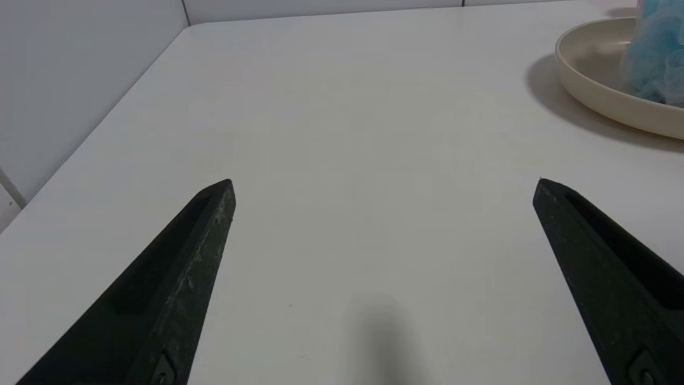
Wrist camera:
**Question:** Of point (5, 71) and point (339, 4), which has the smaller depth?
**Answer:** point (5, 71)

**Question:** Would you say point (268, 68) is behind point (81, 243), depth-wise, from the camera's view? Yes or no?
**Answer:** yes

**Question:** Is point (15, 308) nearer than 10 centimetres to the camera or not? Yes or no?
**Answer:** no

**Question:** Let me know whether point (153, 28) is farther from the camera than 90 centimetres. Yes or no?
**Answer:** no

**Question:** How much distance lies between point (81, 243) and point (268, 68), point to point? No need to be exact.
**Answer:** 26 centimetres

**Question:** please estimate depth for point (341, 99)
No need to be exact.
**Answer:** 38 centimetres

